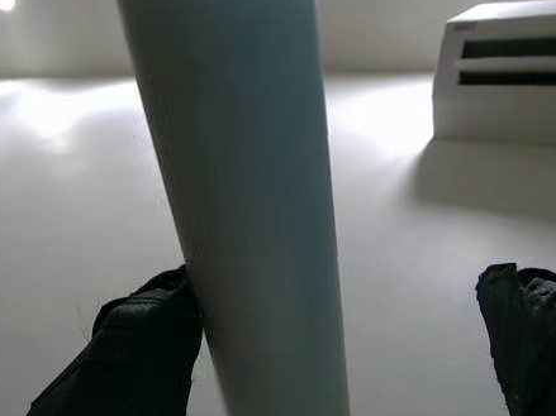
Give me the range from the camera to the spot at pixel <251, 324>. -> ~8.7 centimetres
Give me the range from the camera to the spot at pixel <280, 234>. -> ~8.1 centimetres
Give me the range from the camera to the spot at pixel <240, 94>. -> ~7.0 centimetres
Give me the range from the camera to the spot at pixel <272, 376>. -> ~9.1 centimetres
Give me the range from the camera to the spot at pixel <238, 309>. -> ~8.7 centimetres
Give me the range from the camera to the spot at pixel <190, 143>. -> ~7.5 centimetres
